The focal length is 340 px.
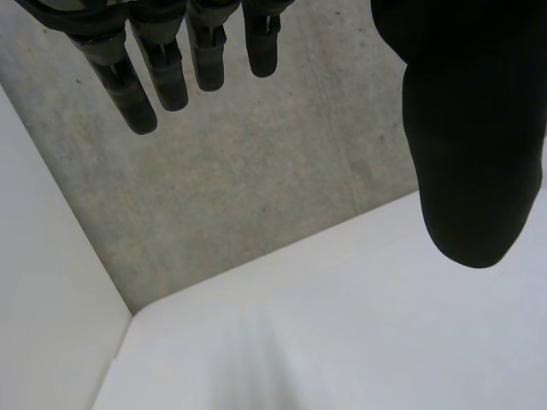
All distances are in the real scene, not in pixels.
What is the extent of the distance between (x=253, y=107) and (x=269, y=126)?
5.2 cm

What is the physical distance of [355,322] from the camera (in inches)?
17.60

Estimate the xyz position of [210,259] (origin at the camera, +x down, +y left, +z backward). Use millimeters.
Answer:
(114, 141, -747)

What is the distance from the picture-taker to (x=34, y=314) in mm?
454

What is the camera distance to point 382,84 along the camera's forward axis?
723 mm

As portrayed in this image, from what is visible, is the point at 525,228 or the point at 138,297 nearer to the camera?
the point at 525,228

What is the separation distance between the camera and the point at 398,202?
77.1 centimetres

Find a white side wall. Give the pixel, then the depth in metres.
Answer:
(43, 281), 0.499 metres

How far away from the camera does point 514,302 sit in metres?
0.38

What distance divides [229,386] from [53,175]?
52.4 cm

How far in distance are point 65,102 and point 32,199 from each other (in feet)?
0.64

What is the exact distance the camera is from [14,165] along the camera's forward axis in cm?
54.9

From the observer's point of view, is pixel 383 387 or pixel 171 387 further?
pixel 171 387

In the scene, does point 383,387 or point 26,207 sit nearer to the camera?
point 383,387

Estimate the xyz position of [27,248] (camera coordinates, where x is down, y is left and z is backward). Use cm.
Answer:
(6.0, 36.9, -49.8)

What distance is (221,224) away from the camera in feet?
2.40

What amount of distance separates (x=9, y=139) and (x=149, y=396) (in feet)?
1.57

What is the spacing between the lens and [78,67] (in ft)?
2.00
